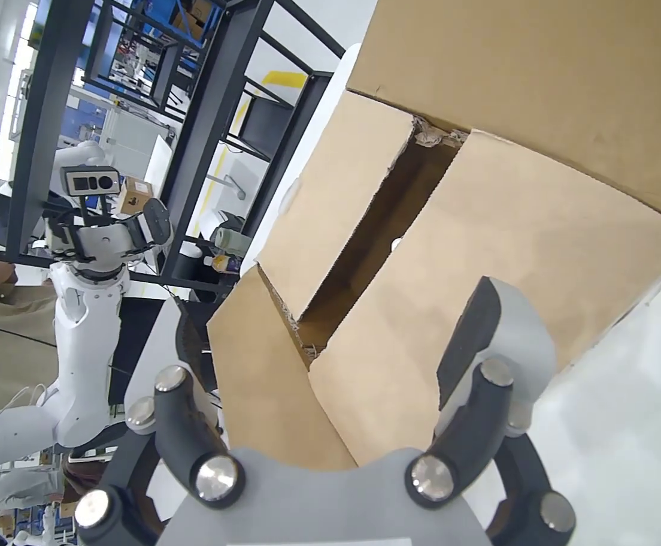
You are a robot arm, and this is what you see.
**Question:** How far away from the viewer does the surface at <295, 518> sit in cm? Return JSON.
**Answer:** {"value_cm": 5.4}

**Question:** Say whether the surface at <32, 325> is located less than 40 centimetres from the camera that shot this. Return JSON.
**Answer:** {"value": false}

**Question:** distance from camera to the surface at <141, 332> in cm? Return JSON.
**Answer:** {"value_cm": 89.0}

**Question:** In terms of depth, which comes first from the camera: the surface at <203, 177> or the surface at <351, 416>? Return JSON.
**Answer:** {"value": "surface at <351, 416>"}

